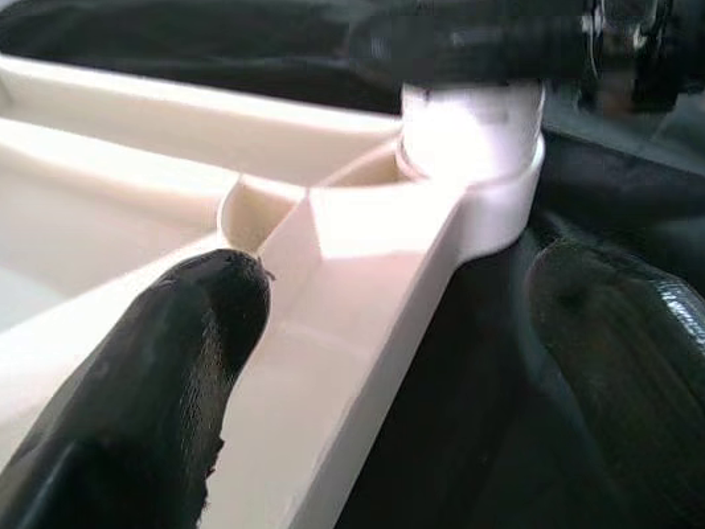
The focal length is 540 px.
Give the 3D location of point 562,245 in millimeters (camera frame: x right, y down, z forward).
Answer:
(37, -3, 95)

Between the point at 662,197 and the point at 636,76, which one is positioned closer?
the point at 636,76

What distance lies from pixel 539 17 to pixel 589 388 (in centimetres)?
9.7

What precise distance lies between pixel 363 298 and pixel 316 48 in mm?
260

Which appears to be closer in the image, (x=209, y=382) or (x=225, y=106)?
(x=209, y=382)

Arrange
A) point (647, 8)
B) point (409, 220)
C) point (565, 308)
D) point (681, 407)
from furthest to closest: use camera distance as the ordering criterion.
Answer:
point (409, 220) > point (647, 8) > point (565, 308) > point (681, 407)

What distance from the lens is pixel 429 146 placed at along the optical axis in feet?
0.599

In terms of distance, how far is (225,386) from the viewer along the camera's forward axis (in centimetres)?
8.3

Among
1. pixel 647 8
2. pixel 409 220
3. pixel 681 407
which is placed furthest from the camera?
pixel 409 220

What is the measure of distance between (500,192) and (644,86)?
0.207 ft

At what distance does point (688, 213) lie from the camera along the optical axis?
227 millimetres

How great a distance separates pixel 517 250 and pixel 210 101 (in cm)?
15.0

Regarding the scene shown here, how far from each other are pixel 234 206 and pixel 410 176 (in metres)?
0.067

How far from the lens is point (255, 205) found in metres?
0.204

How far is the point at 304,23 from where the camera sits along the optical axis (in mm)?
412

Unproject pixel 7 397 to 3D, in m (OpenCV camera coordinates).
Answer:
(-0.113, 0.044, 0.175)

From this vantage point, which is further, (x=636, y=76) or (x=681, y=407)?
(x=636, y=76)

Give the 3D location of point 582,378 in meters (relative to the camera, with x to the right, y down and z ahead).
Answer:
(0.036, 0.018, 0.084)

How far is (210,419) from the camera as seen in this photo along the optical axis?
7.5cm

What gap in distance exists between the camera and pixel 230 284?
8.6 cm

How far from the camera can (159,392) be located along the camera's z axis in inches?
2.41

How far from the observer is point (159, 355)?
0.211ft
